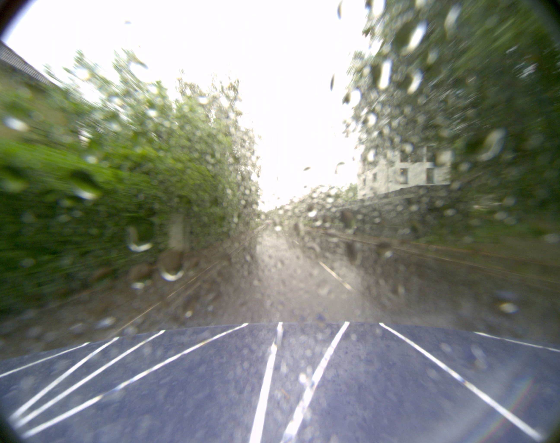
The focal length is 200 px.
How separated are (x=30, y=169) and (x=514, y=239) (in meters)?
11.9

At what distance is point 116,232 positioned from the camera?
4766mm

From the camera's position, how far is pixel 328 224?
26.3 meters

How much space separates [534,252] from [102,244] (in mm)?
11332

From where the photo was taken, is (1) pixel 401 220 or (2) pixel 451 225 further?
(1) pixel 401 220

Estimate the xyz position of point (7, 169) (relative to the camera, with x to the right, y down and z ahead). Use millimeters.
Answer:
(-4163, -820, 2997)

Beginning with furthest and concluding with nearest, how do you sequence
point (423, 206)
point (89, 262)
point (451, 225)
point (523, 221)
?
point (423, 206) > point (451, 225) > point (523, 221) > point (89, 262)

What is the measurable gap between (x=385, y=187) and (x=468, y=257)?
2230 cm

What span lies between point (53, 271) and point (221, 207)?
11.2m

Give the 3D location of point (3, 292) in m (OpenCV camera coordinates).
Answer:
(-4.07, 1.01, 2.88)

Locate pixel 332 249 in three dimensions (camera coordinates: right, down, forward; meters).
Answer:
(2.86, 1.42, 10.88)

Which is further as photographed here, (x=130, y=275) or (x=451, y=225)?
(x=451, y=225)

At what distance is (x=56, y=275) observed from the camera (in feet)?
11.6

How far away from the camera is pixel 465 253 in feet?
24.7

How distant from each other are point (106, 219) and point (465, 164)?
1224 centimetres

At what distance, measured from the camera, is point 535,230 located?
6178 millimetres

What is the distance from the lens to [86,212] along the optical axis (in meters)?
3.99

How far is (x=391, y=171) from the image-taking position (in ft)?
89.7

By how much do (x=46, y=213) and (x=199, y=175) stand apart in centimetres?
545

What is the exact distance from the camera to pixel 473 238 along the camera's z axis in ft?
27.6

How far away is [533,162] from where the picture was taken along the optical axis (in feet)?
21.5

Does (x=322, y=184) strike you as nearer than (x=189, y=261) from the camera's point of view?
No

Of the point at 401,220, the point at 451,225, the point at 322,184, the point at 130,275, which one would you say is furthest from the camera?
the point at 322,184
